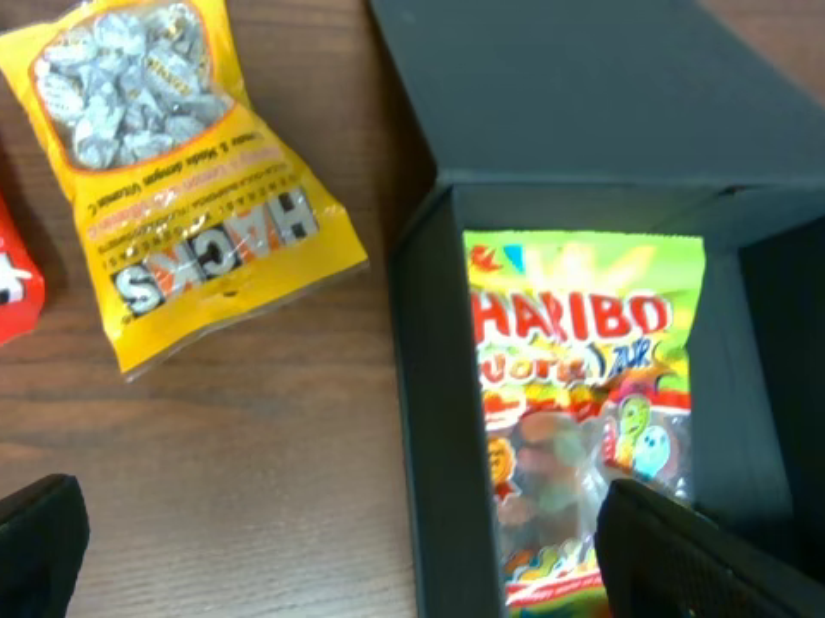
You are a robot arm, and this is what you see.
Is the gripper positioned left of the yellow packet seen at column 213, row 224?
=> no
Someone wants to drag the Haribo packet seen at column 583, row 294 to the yellow packet seen at column 213, row 224. Do they drag it right or left in the picture?
=> left
